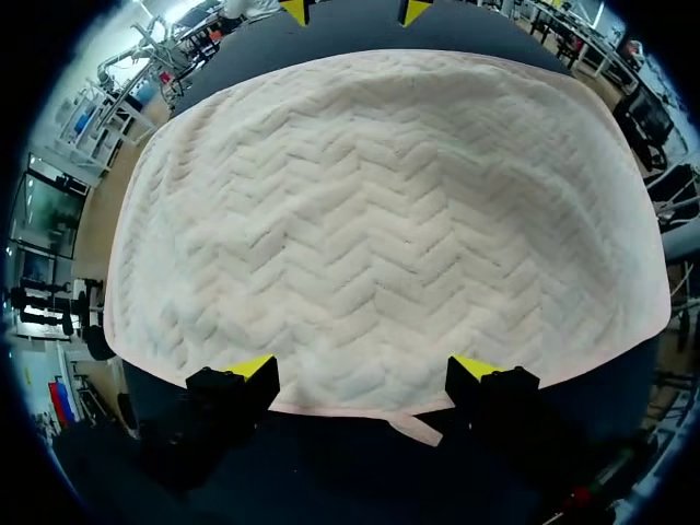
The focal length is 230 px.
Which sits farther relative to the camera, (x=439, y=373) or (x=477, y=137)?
(x=477, y=137)

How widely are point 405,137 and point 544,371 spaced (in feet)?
0.61

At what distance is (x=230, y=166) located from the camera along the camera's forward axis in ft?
0.51

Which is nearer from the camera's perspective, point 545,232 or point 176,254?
point 545,232

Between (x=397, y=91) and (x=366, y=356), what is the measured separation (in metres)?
0.20

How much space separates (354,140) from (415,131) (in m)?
0.04

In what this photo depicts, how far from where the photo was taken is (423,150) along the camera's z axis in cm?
13.8

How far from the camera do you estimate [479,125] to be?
138 millimetres

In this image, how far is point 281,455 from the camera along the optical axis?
4.49 inches

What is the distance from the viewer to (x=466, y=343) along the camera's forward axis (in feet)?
0.38

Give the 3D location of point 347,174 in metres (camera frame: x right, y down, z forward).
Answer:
(-0.008, -0.063, 0.141)

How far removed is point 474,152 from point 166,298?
0.861 ft

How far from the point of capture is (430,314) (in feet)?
0.40

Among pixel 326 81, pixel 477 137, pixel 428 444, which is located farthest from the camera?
pixel 326 81

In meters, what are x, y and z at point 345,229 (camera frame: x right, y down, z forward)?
(-0.009, -0.025, 0.134)

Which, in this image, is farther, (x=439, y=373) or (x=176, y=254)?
(x=176, y=254)

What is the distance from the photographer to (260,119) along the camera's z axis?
0.16 metres

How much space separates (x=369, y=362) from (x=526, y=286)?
0.11 m

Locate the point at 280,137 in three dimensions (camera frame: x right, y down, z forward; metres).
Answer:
(-0.063, -0.107, 0.155)

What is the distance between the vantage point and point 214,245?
143 mm

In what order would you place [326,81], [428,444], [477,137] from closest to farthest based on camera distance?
[428,444] < [477,137] < [326,81]

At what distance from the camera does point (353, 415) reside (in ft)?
0.38

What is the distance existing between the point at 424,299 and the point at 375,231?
47mm
